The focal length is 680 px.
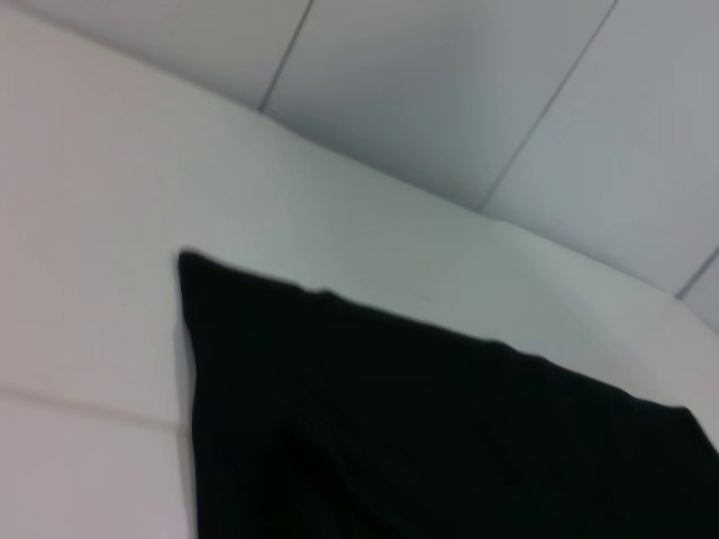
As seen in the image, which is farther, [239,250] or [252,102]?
[252,102]

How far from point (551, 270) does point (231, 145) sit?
1.489ft

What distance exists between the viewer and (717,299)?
3.642ft

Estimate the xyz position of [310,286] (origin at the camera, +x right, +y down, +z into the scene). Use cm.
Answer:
(-3.1, 1.0, 51.8)

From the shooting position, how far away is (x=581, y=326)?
0.770 m

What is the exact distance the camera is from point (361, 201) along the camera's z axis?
76.0cm

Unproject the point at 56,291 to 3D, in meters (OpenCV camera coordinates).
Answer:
(-0.156, 0.009, 0.365)

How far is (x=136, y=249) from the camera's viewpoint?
0.440 m

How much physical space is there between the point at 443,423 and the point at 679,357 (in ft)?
1.773

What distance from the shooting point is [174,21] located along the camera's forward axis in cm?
79.3

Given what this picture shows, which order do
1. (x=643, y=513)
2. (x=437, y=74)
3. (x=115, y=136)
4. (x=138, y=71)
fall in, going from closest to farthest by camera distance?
(x=643, y=513)
(x=115, y=136)
(x=138, y=71)
(x=437, y=74)

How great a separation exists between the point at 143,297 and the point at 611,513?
1.087ft

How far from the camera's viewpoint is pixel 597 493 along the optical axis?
468 millimetres

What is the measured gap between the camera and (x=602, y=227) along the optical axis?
109.4 centimetres

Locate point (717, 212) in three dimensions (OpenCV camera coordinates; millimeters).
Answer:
(576, -97, 1090)

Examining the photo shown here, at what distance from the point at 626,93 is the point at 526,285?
387mm

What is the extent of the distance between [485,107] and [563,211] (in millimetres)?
227

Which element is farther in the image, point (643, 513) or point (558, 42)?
point (558, 42)

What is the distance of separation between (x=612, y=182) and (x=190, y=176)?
720 millimetres

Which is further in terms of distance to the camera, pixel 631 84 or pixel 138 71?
pixel 631 84

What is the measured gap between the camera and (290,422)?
363 mm

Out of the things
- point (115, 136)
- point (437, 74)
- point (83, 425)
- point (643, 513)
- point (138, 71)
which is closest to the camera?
point (83, 425)

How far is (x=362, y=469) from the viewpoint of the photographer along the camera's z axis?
36.1cm
